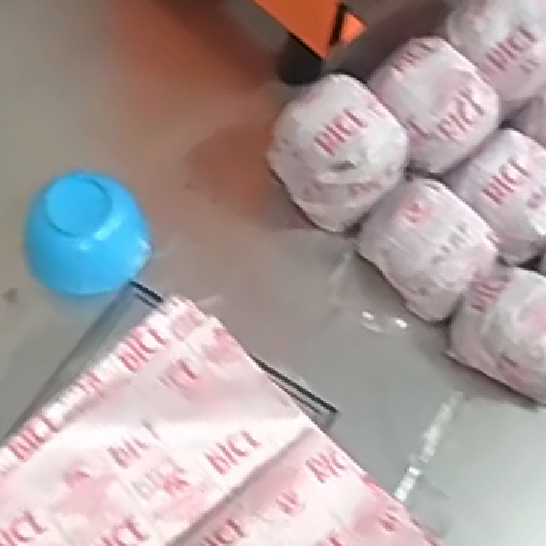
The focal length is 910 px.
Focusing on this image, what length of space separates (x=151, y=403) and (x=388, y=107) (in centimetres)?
25.3

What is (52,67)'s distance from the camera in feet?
2.494

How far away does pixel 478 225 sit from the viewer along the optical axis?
0.632 metres

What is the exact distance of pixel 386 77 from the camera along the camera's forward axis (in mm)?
626

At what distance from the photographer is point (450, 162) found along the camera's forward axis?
0.635 metres

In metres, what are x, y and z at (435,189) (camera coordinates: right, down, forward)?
(0.107, -0.057, 0.628)

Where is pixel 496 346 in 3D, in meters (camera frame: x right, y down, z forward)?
(0.137, 0.045, 0.595)

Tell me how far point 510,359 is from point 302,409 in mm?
133

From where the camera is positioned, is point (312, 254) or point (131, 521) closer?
point (131, 521)

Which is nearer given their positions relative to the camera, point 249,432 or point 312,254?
point 249,432

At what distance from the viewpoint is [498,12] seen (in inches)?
25.24

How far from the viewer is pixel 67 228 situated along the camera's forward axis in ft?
1.955

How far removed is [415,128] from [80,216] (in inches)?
9.14

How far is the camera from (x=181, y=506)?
0.575 metres

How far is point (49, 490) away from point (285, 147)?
0.277 m

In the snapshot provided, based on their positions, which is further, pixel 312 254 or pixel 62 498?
pixel 312 254

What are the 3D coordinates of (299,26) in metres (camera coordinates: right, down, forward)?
(0.019, -0.182, 0.671)

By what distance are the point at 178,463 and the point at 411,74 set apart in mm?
299

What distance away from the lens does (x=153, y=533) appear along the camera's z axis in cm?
56.7

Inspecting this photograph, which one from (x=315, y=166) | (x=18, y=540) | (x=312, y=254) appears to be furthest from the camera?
(x=312, y=254)

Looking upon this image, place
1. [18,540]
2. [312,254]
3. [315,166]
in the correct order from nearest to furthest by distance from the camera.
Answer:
[18,540] → [315,166] → [312,254]

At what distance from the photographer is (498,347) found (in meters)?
0.595

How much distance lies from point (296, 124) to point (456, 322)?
0.549 ft
